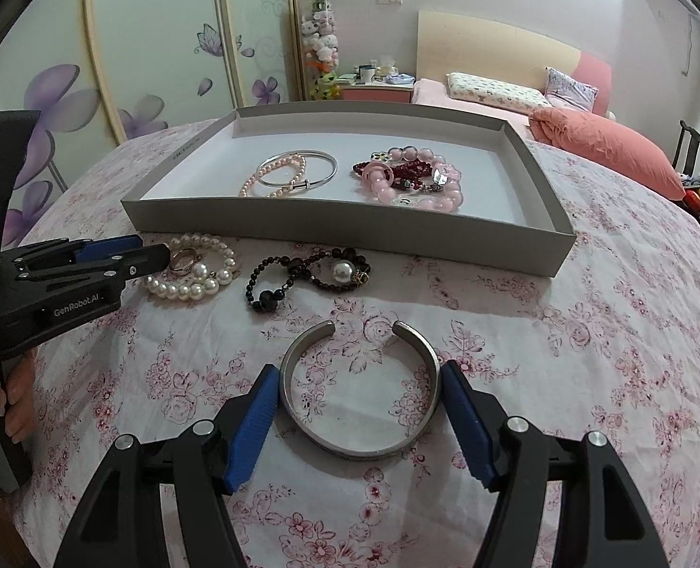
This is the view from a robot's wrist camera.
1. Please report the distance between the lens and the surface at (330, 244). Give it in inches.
about 6.8 inches
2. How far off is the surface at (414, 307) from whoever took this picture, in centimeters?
about 14.5 centimeters
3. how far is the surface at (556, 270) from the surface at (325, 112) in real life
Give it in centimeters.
about 28.6 centimeters
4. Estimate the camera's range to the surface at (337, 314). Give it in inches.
about 5.7 inches
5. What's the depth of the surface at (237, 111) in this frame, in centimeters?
about 31.0 centimeters
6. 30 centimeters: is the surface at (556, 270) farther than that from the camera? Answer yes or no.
no
